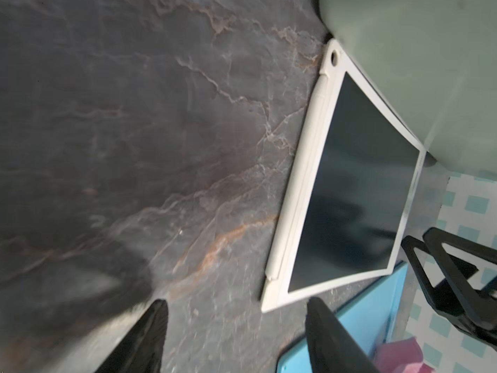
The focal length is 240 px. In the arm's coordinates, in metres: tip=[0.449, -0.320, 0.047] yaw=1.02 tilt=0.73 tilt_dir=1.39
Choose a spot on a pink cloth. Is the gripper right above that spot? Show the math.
Pink cloth: pixel (397, 361)
Going straight down, the gripper lands at: (199, 281)
Error right in the image ~ 0.280 m
Error up in the image ~ -0.223 m
Image right, in the arm's axes = (cos(yaw), sin(yaw)) = (cos(1.02), sin(1.02)) = (0.523, 0.852)
Image up, in the arm's axes = (-sin(yaw), cos(yaw)) = (-0.852, 0.523)
Move = error right * image right + error up * image up = 0.280 * (0.523, 0.852) + (-0.223) * (-0.852, 0.523) = (0.336, 0.122) m
Goal = tip + move = (0.449, -0.320) + (0.336, 0.122) = (0.785, -0.198) m
Distance to move = sqrt(0.336**2 + 0.122**2) = 0.357 m
Lined up (within 0.02 m)? 0.357 >= 0.02, so no
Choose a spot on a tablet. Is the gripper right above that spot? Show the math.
Tablet: pixel (360, 155)
Going straight down, the gripper lands at: (199, 281)
Error right in the image ~ 0.145 m
Error up in the image ~ 0.047 m
Image right, in the arm's axes = (cos(yaw), sin(yaw)) = (cos(1.02), sin(1.02)) = (0.523, 0.852)
Image up, in the arm's axes = (-sin(yaw), cos(yaw)) = (-0.852, 0.523)
Move = error right * image right + error up * image up = 0.145 * (0.523, 0.852) + 0.047 * (-0.852, 0.523) = (0.036, 0.148) m
Goal = tip + move = (0.449, -0.320) + (0.036, 0.148) = (0.485, -0.172) m
Distance to move = sqrt(0.036**2 + 0.148**2) = 0.152 m
Lined up (within 0.02 m)? 0.152 >= 0.02, so no
